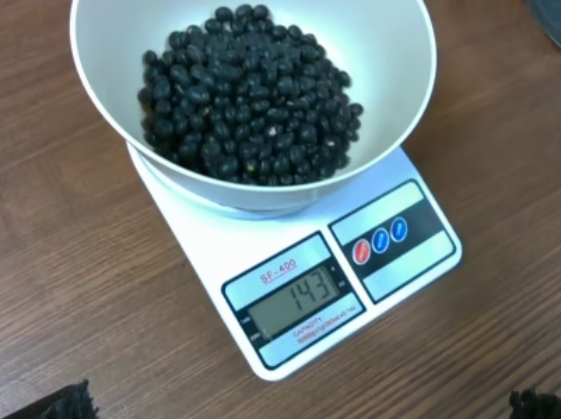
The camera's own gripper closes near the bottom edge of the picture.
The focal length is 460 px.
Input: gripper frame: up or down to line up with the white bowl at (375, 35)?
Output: up
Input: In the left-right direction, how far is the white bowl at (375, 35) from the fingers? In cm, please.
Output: right by 3.3
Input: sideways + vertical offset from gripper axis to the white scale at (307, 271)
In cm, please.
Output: left by 0.5, down by 5.5
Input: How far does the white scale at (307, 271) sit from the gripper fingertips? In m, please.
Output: 0.173
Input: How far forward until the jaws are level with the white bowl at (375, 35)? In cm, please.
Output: 20.4
